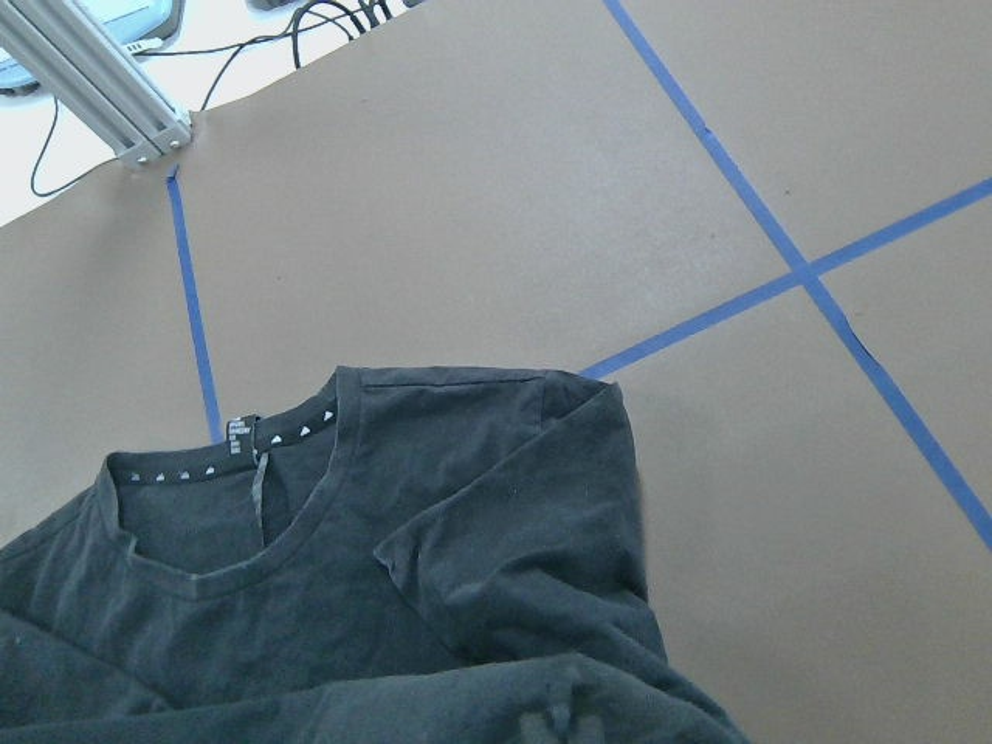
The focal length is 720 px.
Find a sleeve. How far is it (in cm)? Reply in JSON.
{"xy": [521, 566], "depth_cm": 40.1}
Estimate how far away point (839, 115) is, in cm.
46.8
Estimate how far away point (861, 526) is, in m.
0.36
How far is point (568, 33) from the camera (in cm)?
56.9
